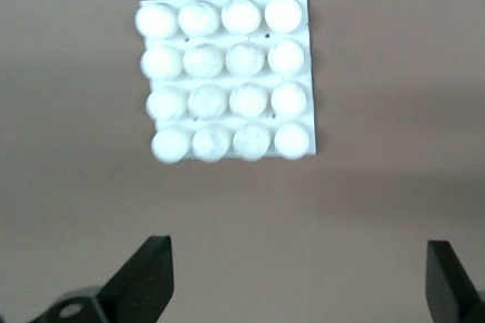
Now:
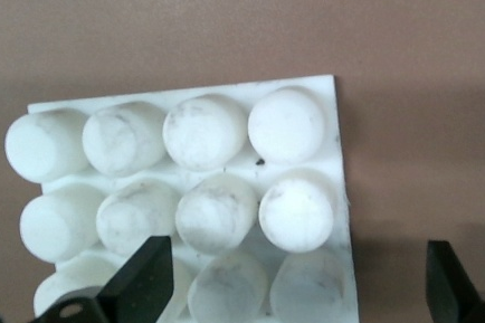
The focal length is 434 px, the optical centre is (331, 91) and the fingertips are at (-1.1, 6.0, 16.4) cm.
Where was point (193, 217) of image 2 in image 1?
[235, 57]
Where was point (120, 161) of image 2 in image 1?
[199, 28]
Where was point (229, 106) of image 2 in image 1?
[255, 4]
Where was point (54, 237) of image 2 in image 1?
[160, 67]
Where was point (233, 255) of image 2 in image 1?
[253, 77]
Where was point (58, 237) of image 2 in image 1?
[162, 68]
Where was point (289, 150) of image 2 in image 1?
[284, 25]
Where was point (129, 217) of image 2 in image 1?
[202, 57]
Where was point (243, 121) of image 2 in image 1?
[261, 11]
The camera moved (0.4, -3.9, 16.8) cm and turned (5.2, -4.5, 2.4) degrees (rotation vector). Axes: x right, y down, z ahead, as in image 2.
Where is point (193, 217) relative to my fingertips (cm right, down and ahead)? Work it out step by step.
Match in image 1: (235, 57)
Lens distortion: small
With the camera's turn undone = (235, 57) rotated by (-5.2, 4.5, -2.4) degrees = (270, 100)
Disparity in y = 100 - 217 = -117 px
Pixels from centre = 100 - 91 = 9 px
Depth = (focal length · move down - pixels from centre · move ahead) / disparity = (434 · (-3.9) - 9 · 16.8) / (-117) = (-1692.6 - 151.2) / (-117) = -1843.8 / (-117) = 15.8 cm
Right of the camera = (x - centre x) · depth / focal length = (193 - 331) · 15.8 / 434 = -5.0 cm
Down from the camera = (y - centre y) · depth / focal length = (217 - 91) · 15.8 / 434 = 4.6 cm
Offset = (right, down, depth) - fingertips = (-5.0, 4.6, 15.8) - (-1.1, 6.0, 16.4) = (-3.9, -1.4, -0.6) cm
Is that point where the fingertips would close? maybe
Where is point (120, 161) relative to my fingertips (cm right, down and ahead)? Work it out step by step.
Match in image 1: (199, 28)
Lens distortion: small
With the camera's turn undone = (199, 28) rotated by (-5.2, 4.5, -2.4) degrees = (235, 73)
Disparity in x = 235 - 120 = 115 px
Pixels from centre = 235 - 331 = -96 px
Depth = (focal length · move right - pixels from centre · move ahead) / disparity = (434 · 0.4 - (-96) · 16.8) / 115 = (173.6 - (-1612.8)) / 115 = 1786.4 / 115 = 15.5 cm
Right of the camera = (x - centre x) · depth / focal length = (120 - 331) · 15.5 / 434 = -7.5 cm
Down from the camera = (y - centre y) · depth / focal length = (161 - 91) · 15.5 / 434 = 2.5 cm
Offset = (right, down, depth) - fingertips = (-7.5, 2.5, 15.5) - (-1.1, 6.0, 16.4) = (-6.4, -3.5, -0.9) cm
Is that point where the fingertips would close? no
